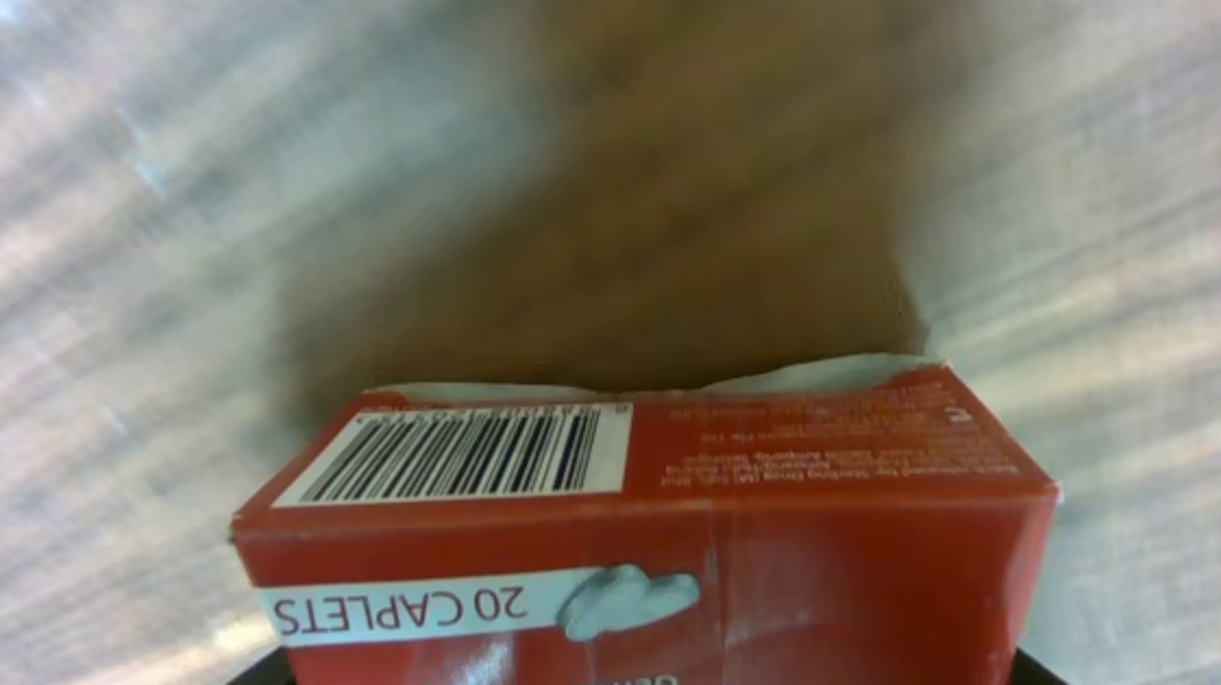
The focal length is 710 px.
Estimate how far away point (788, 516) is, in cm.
5.8
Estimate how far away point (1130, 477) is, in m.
0.096
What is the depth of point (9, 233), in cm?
7.9
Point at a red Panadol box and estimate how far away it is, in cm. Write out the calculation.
Position in the image: (693, 570)
Edges: (242, 558), (1039, 558)
Apparent size = 1039 - 242 = 797 px
True size ≈ 6.7 cm
Depth = focal length · true size / apparent size = 710 · 6.7 / 797 = 6.0 cm
